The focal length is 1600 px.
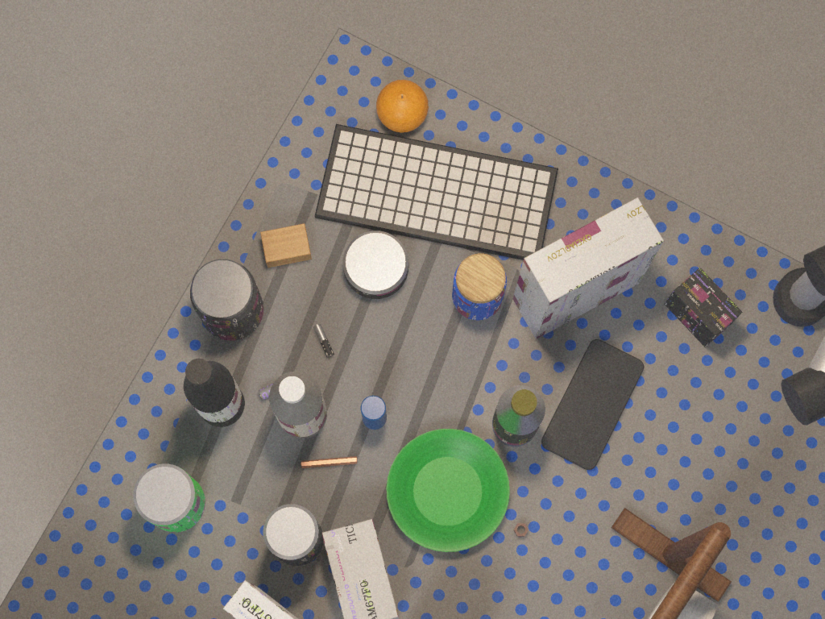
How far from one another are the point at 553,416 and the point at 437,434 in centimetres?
15.2

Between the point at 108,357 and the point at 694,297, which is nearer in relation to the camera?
the point at 694,297

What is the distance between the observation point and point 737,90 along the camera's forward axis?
314.5 cm

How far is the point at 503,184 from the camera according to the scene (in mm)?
2101

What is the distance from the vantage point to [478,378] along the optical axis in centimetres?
206.2

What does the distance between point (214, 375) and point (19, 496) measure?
124.5cm

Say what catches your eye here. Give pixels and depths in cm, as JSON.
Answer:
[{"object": "plate", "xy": [448, 490], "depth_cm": 202.6}, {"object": "can", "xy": [293, 534], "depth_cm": 189.6}]

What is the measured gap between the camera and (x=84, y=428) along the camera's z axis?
9.829 ft

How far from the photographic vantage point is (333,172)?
6.905ft

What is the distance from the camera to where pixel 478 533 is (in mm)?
2002

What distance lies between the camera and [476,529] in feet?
6.582

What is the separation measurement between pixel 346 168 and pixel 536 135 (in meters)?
0.258

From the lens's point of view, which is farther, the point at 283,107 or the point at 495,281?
the point at 283,107

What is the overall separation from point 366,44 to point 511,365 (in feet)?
1.576

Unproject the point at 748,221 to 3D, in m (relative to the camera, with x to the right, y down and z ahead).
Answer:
(0.650, -0.170, 3.087)

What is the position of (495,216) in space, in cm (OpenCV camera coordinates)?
(10.8, -12.2, 209.5)

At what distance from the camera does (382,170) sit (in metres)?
2.105

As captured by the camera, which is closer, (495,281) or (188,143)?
(495,281)
